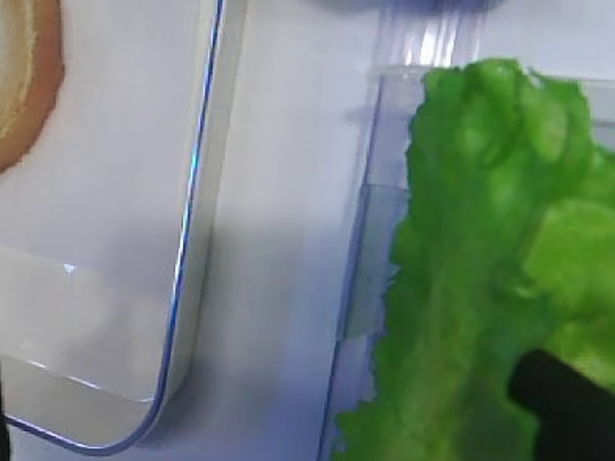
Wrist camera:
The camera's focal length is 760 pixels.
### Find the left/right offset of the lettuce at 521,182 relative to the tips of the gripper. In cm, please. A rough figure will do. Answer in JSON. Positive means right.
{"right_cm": 4}

